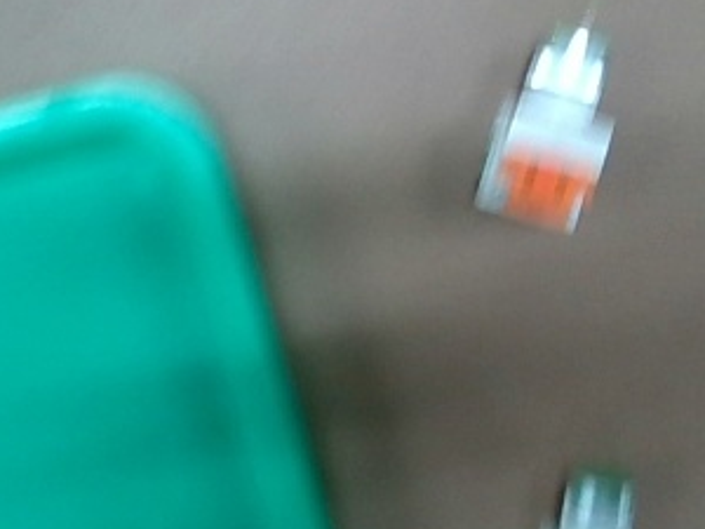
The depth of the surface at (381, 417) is 375 millimeters.
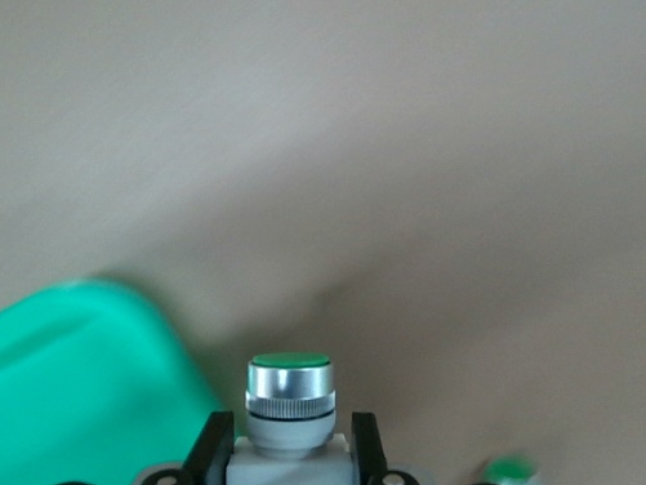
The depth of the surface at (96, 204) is 234 millimeters.
